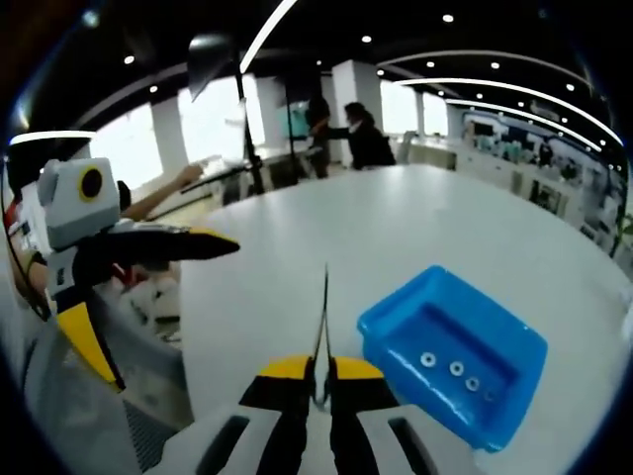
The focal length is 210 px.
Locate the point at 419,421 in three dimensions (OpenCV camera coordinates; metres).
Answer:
(0.033, 0.054, 0.046)

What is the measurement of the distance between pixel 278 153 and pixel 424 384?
2207mm

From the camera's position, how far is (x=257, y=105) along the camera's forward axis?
3.056 meters

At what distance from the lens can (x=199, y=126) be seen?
276.3 centimetres

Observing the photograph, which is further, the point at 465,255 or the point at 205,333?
the point at 465,255

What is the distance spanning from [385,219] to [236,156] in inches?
22.57

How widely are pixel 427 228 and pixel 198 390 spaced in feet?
1.539

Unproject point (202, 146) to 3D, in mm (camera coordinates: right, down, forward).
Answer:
(-2091, -1912, 2981)

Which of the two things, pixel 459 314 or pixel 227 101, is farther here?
pixel 227 101

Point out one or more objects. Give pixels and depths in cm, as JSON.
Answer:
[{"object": "tweezers", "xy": [324, 302], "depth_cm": 26.0}]

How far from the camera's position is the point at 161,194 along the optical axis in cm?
53.4

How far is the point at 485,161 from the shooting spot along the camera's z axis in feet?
5.286

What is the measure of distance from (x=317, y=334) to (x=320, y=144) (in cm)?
230.6

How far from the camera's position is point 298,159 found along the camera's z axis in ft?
6.951

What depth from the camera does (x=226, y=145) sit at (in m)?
0.770

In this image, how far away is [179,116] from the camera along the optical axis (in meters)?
2.485

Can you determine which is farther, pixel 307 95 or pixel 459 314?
pixel 307 95

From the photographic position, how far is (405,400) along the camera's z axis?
0.142 meters
